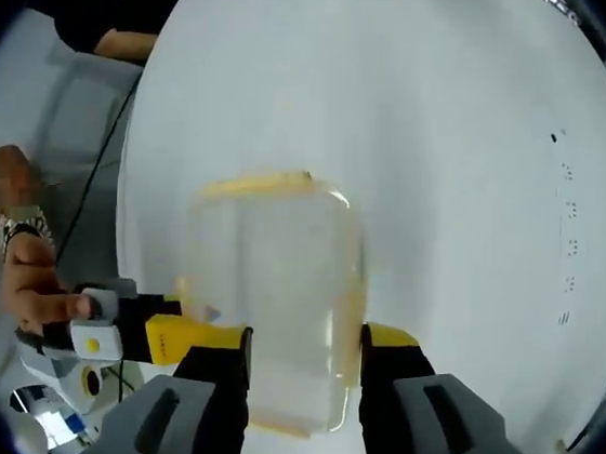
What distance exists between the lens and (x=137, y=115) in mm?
258

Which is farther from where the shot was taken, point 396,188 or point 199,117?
point 199,117

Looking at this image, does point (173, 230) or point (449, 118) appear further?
point (173, 230)

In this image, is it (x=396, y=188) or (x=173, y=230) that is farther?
(x=173, y=230)

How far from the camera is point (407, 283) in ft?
0.552

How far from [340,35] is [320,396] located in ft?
1.234

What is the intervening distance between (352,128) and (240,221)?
0.127m

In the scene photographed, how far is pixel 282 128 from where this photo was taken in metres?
0.196

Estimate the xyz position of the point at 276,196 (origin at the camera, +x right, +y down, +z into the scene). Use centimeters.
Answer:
(-2.2, -2.6, 18.9)

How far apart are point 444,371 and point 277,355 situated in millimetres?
163

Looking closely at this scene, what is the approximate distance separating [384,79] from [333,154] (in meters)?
0.093

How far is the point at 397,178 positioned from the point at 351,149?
0.149 feet

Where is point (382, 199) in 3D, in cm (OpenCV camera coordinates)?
(6.4, -2.2, 17.5)

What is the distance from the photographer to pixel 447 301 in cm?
15.9

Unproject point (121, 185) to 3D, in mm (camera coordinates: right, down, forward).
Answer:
(-270, -62, 260)

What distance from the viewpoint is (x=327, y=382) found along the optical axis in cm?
17.8

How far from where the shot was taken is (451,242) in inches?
6.28

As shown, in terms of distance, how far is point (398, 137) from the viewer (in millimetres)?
171

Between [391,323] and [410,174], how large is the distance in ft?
0.409

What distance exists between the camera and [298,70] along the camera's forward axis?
19.4 centimetres

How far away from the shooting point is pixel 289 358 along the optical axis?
0.613 ft
